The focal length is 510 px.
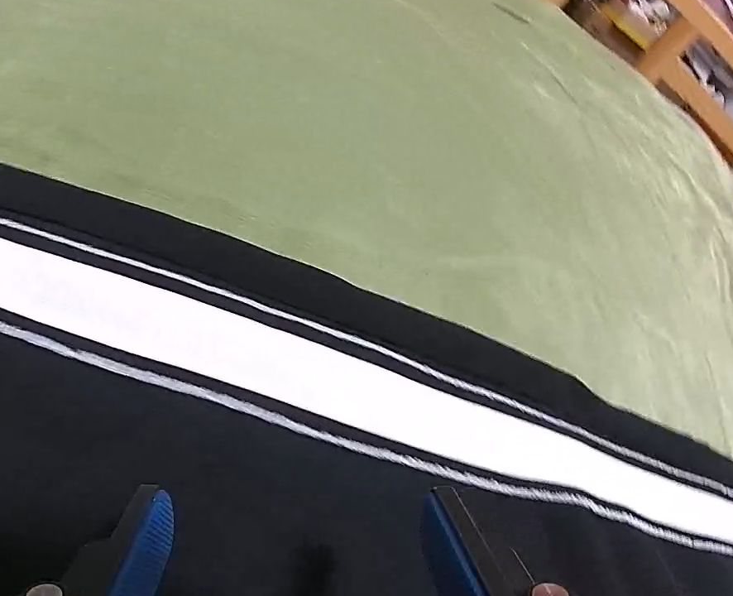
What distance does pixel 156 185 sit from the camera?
0.232m

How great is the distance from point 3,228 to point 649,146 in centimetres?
79.7

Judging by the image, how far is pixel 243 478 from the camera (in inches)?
6.40

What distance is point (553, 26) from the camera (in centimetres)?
76.4

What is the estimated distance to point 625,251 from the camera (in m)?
0.431

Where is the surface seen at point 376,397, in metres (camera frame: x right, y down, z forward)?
(0.005, 0.040, 0.206)

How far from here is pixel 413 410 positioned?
21.0 cm

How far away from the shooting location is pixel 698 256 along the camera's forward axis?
55.3cm

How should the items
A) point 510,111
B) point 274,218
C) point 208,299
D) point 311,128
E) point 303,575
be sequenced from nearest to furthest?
point 303,575 < point 208,299 < point 274,218 < point 311,128 < point 510,111

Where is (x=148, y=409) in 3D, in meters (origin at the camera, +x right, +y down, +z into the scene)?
(-0.076, 0.038, 0.164)

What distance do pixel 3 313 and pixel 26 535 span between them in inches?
3.31

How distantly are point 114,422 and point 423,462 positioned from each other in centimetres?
12.1

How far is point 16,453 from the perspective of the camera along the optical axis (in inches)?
5.19

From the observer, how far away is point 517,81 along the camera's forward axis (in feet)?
1.744

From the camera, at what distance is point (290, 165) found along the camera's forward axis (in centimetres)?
28.2

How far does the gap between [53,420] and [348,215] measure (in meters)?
0.186

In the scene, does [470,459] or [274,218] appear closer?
[470,459]

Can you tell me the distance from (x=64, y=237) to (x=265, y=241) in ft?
0.314

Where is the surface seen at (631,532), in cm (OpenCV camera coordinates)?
(14.9, 12.0, 22.9)

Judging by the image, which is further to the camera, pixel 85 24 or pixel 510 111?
pixel 510 111

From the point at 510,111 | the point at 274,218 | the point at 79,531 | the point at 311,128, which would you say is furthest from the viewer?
the point at 510,111

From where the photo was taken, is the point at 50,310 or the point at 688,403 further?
the point at 688,403

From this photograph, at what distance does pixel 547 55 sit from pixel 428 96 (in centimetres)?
37.7
